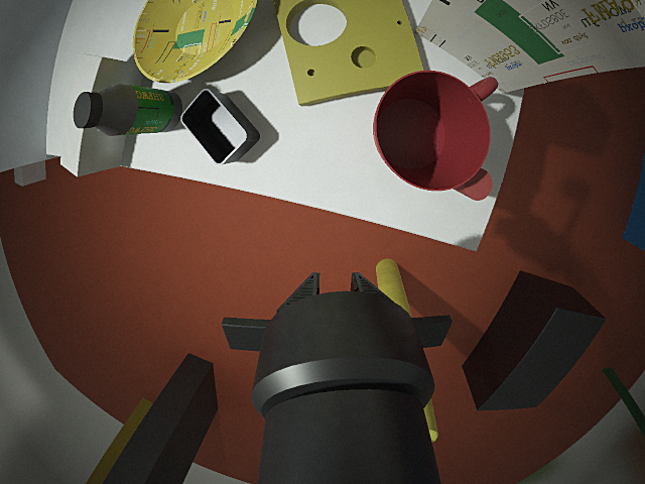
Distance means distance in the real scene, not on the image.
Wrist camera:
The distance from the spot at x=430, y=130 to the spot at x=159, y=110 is 10.0in.
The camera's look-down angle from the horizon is 67 degrees.
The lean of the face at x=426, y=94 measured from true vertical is 6 degrees.
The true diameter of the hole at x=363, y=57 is 0.9in.
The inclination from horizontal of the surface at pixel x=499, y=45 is 90 degrees.
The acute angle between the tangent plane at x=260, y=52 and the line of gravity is 90 degrees.
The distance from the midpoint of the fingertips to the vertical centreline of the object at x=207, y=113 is 6.2in.
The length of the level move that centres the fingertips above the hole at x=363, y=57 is 6.5in.
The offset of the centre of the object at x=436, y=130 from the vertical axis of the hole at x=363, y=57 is 3.1in.
